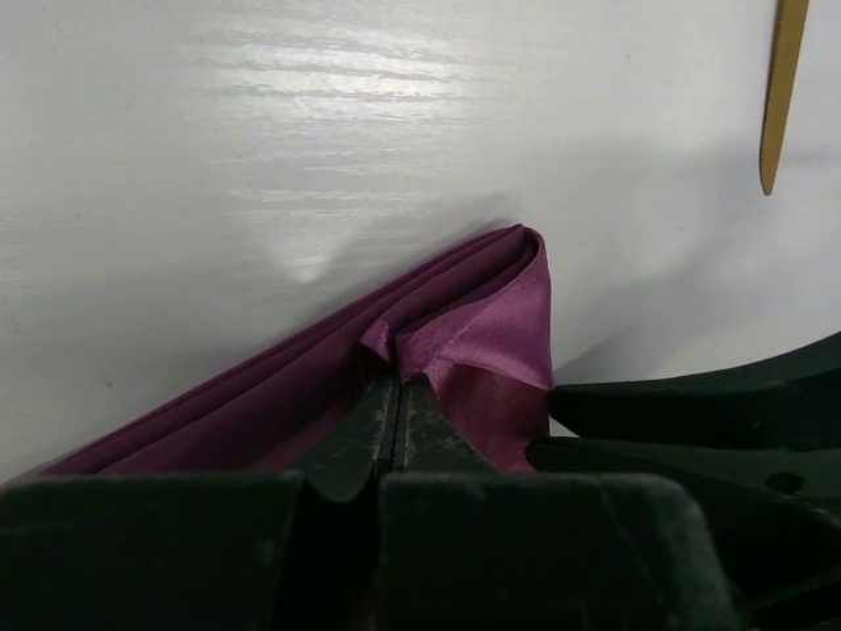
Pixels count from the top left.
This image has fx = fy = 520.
Q: Give me the side offset to the gold blade at column 790, row 26, measured from the fingertips. Answer in centimeters. Positive means left.
A: -16.0
Q: How much approach distance remains between the fingertips and the gold blade at column 790, row 26 in centimeters?
A: 14.9
